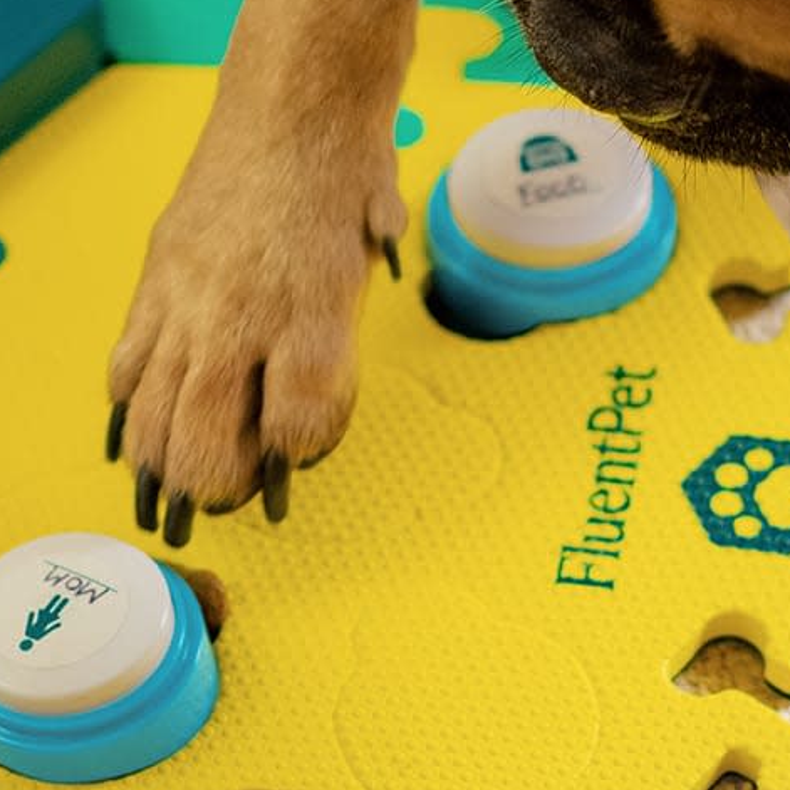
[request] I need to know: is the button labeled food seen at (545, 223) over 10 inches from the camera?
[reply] Yep.
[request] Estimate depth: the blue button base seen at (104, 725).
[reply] Close to 18.0 inches.
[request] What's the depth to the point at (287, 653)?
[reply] Estimated at 19.1 inches.
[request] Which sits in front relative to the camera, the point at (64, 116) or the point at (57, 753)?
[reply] Should be the point at (57, 753).
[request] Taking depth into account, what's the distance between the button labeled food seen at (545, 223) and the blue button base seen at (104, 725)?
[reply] Just about 5.0 inches.
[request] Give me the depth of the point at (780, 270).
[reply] Roughly 21.4 inches from the viewpoint.
